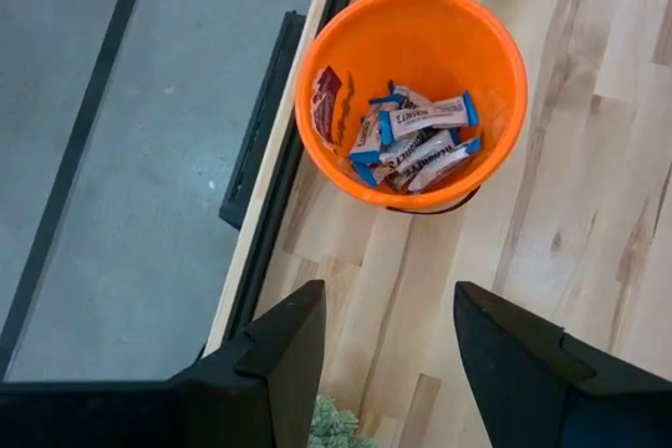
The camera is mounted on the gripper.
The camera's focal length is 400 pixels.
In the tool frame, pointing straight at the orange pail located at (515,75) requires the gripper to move up.
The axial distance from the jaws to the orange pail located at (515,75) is 8.2 in.
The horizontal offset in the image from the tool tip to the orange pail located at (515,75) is 4.1 in to the right.
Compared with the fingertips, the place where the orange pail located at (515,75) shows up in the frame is higher.
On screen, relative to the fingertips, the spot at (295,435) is lower.
